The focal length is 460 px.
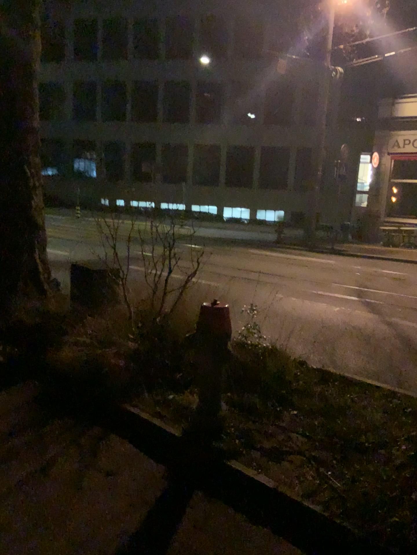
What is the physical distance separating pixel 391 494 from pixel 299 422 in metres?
0.81

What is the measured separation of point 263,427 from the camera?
111 inches

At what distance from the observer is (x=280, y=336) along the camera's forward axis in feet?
12.5

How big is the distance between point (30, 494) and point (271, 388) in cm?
170

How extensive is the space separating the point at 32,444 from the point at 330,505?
1.71 m

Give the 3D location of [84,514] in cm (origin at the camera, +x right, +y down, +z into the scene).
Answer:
(-57, 113, 216)

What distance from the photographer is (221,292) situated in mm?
4125

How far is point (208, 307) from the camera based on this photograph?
2703 mm

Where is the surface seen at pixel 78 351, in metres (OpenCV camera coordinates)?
(-1.00, 0.62, 3.59)

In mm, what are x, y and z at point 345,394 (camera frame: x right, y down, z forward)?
(953, 854, 3205)

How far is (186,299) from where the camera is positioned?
160 inches

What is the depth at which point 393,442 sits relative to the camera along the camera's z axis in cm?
237

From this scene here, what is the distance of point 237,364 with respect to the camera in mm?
3504

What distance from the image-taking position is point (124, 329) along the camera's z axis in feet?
12.9

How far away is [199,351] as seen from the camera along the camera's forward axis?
2766mm
